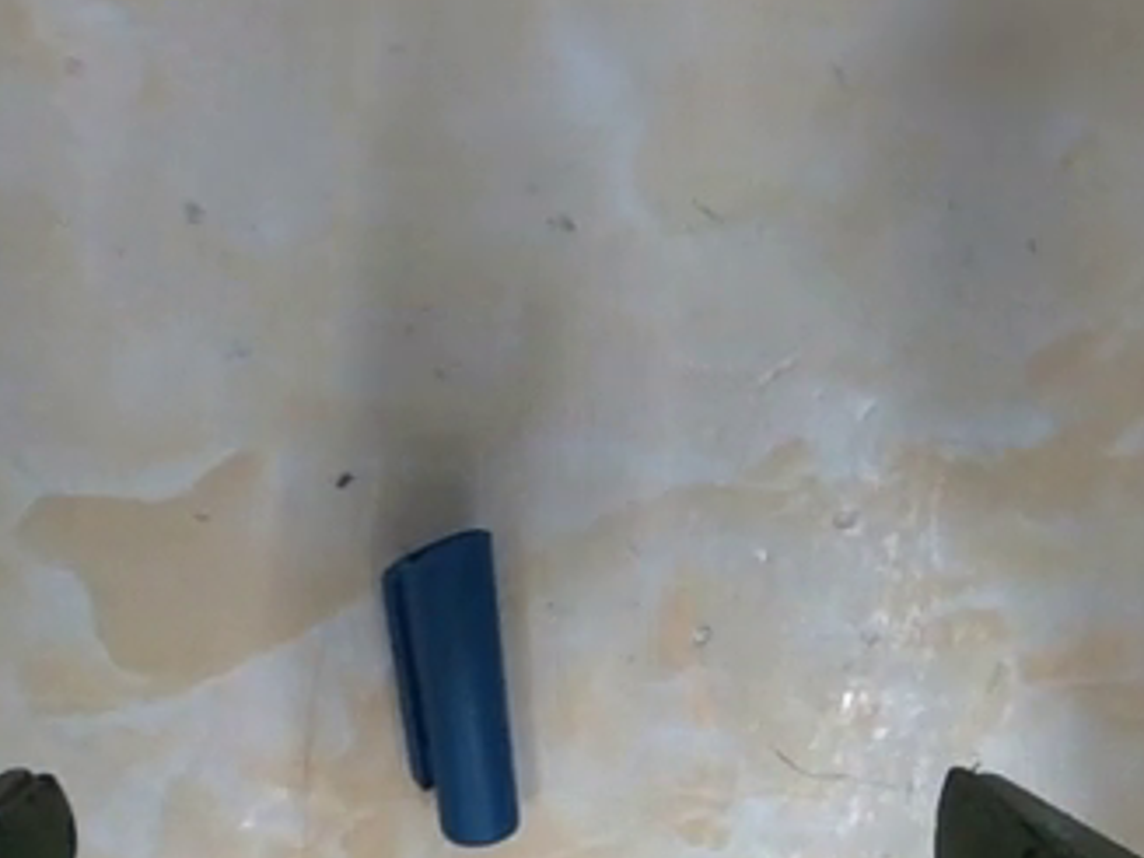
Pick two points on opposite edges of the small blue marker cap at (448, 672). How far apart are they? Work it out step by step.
True span ≈ 4.1 cm
Endpoints: (435, 544), (467, 847)
Span in the image = sqrt((467 - 435)^2 + (847 - 544)^2) = 305 px
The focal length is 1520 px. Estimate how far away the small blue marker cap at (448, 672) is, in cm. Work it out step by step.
Distance from the camera = focal length * true span / span in the image = 1520 * 4.1 / 305 = 20.4 cm
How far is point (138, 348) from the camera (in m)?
0.19
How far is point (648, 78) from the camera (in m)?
0.18
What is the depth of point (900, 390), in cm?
19.5
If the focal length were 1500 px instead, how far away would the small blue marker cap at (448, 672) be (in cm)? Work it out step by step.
Distance from the camera = focal length * true span / span in the image = 1500 * 4.1 / 305 = 20.2 cm
